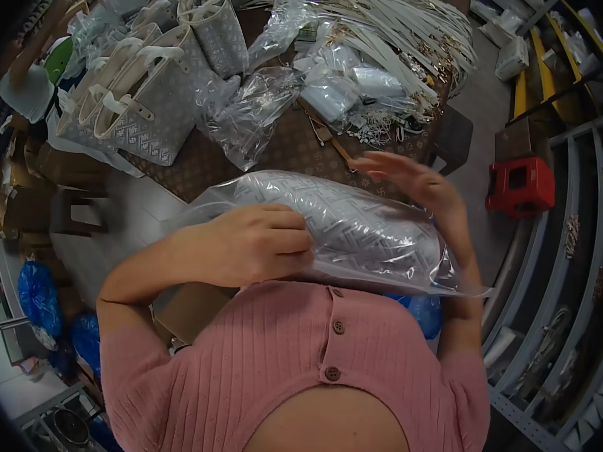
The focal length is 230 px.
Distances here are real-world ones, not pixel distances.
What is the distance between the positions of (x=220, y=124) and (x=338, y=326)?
58.9cm

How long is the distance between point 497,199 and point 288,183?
160.3 cm

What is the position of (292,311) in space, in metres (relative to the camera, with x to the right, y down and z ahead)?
(-0.008, 0.077, 0.198)

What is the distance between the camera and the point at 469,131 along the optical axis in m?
0.82

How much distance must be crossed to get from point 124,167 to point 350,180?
147.1cm

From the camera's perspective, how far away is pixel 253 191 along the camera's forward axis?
0.27 meters

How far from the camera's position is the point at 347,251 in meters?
0.26

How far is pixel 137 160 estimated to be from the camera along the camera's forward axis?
59.3cm

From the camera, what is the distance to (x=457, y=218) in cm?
27.1

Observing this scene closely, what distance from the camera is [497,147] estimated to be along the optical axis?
1.15 meters

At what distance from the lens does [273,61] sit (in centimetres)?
59.7

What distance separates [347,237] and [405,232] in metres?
0.07

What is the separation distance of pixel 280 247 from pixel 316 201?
10.7 centimetres

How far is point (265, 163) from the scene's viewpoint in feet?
1.89

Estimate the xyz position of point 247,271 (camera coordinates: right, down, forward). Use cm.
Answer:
(-4.1, 3.4, 16.9)

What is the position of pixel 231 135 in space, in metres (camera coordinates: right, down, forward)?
(-0.183, -0.233, 0.548)

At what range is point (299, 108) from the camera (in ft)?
1.91

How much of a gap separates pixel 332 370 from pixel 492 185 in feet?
5.71
